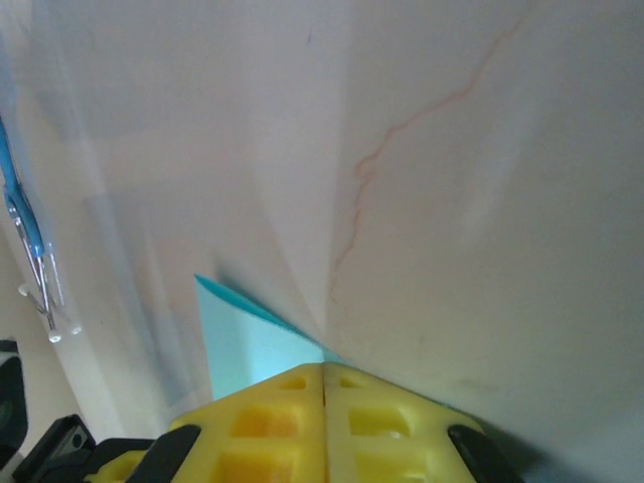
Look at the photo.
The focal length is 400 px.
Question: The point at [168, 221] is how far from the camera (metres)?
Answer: around 0.135 m

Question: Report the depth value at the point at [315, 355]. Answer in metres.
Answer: around 0.095 m

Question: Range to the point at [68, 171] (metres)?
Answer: around 0.211 m

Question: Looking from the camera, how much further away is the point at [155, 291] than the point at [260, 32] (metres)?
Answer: around 0.092 m

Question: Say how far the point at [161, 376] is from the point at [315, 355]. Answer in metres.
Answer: around 0.141 m

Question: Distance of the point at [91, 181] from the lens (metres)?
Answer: around 0.186 m

